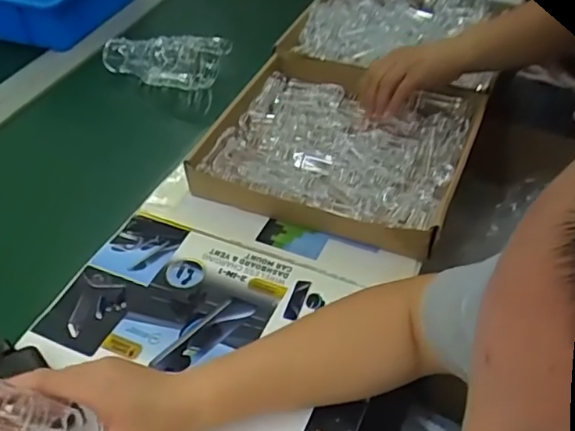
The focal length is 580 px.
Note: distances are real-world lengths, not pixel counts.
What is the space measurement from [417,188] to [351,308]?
0.199 meters

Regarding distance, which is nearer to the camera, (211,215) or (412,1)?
(211,215)

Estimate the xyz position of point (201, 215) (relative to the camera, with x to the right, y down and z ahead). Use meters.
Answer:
(-0.103, 0.000, 0.691)

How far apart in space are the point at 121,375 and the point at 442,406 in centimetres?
42.2

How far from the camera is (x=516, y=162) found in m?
0.935

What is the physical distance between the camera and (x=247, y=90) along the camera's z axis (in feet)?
2.411

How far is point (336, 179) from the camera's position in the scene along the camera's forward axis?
66.5 centimetres

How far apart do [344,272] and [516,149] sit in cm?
46.8

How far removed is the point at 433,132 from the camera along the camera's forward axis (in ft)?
2.220

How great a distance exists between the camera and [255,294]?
0.599m

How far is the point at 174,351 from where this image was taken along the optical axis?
1.842ft

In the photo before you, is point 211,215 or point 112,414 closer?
point 112,414

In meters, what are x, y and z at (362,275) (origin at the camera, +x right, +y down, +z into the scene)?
(0.080, 0.064, 0.624)

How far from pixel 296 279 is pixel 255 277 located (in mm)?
43

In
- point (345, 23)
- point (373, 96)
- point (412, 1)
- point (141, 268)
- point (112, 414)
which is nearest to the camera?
point (112, 414)

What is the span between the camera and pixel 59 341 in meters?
0.579

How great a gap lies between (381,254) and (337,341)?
0.545 feet

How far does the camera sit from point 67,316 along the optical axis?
0.599 meters

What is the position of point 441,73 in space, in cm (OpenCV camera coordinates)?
(18.3, -16.9, 69.1)

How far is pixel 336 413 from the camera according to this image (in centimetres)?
50.1

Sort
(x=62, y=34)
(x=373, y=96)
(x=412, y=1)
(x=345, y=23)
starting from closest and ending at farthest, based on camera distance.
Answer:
(x=373, y=96)
(x=345, y=23)
(x=412, y=1)
(x=62, y=34)

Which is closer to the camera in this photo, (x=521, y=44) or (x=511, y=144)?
(x=521, y=44)

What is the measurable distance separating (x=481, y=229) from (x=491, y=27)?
0.309 m
